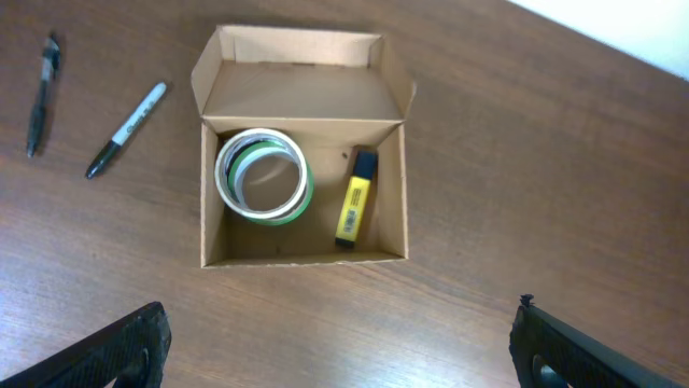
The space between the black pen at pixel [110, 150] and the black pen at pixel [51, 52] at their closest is 59 millimeters.
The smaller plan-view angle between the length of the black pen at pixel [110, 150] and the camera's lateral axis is 55 degrees.
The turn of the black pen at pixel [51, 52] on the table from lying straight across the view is 81 degrees.
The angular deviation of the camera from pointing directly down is 9 degrees.
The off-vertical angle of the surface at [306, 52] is 46 degrees.
